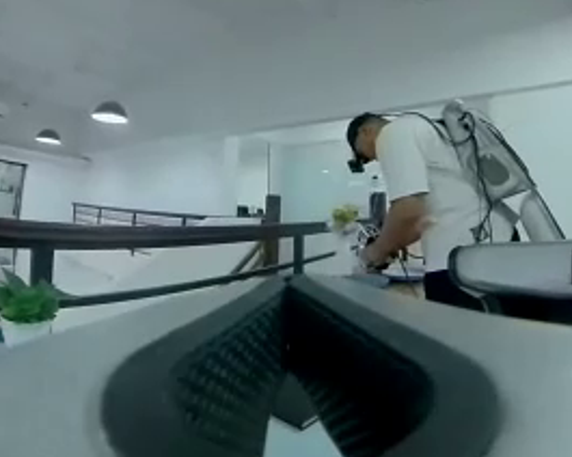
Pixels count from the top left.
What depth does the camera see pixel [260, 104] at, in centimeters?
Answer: 386.9
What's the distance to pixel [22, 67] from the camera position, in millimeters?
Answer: 4217
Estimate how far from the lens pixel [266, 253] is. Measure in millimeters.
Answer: 4073
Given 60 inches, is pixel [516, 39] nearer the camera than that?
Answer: No
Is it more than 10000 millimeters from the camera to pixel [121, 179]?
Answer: No
